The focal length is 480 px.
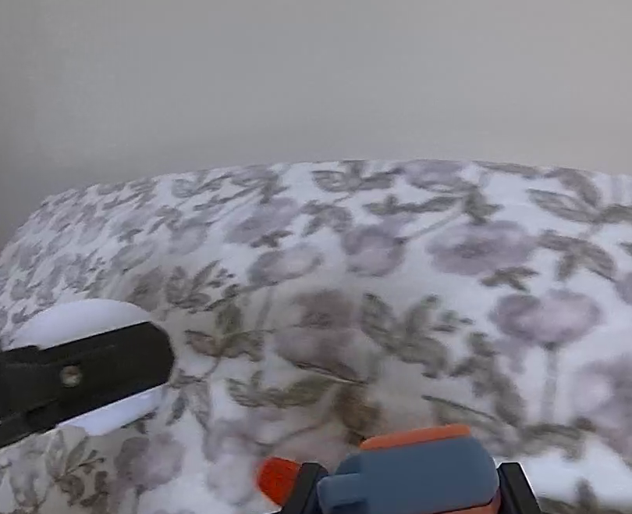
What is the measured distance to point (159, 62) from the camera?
1.720ft

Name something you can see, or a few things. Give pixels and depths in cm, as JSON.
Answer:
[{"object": "orange cap", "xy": [279, 476], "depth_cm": 24.1}]

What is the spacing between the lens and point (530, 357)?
0.256 metres

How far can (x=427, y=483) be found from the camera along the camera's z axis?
85 mm

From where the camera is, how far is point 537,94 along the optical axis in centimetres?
35.5

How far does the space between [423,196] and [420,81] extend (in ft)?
0.349

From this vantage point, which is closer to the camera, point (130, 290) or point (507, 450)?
point (507, 450)

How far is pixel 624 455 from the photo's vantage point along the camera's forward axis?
18.9 cm

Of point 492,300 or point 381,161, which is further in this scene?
point 381,161

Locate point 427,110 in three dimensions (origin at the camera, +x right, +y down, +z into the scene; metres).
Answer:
(0.095, -0.135, 0.415)

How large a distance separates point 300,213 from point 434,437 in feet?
1.171

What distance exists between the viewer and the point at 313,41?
0.425 m

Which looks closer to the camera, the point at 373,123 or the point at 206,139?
the point at 373,123

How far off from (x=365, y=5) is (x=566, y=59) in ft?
0.566

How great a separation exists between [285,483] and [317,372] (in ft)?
0.270

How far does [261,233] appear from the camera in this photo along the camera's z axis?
44.0 centimetres

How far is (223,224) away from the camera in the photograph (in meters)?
0.477

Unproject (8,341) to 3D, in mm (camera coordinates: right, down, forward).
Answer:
(-392, 82, 510)
